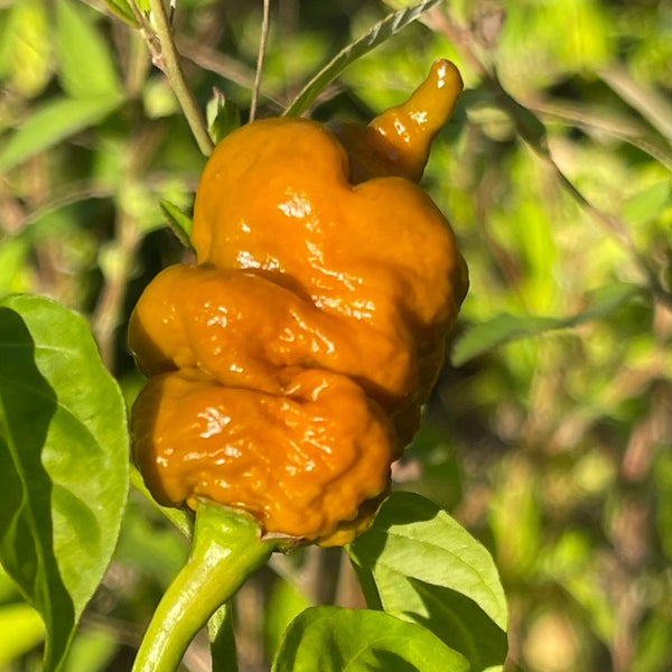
In camera coordinates, the pepper stem near (x=202, y=582) has a depth of 225 mm.
In camera coordinates, the orange pepper has a depth of 227 mm.
In camera coordinates, point (x=18, y=434) has a depth of 220 mm.
